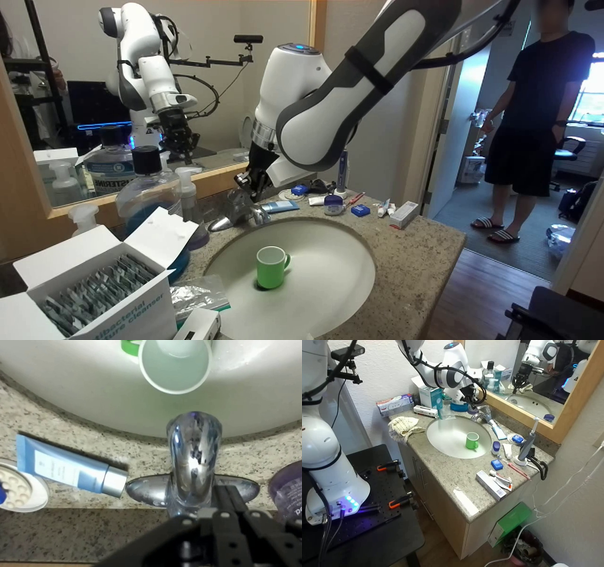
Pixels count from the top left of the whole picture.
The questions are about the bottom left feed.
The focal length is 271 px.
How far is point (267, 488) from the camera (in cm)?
32.8
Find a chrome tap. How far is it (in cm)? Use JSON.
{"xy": [194, 450], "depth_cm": 20.0}
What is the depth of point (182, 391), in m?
0.302
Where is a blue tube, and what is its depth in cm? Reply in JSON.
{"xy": [65, 464], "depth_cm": 28.6}
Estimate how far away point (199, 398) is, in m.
0.335
